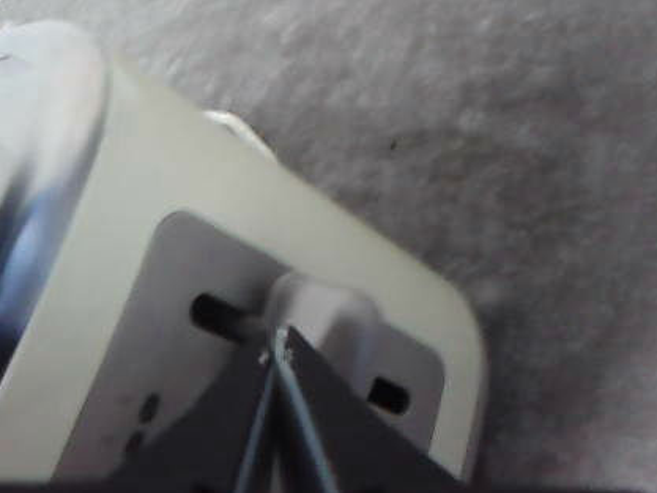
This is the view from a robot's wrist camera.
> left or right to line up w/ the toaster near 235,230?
Left
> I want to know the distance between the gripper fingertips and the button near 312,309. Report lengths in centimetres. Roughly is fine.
~3 centimetres
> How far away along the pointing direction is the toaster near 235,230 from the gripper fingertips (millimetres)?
~44 millimetres
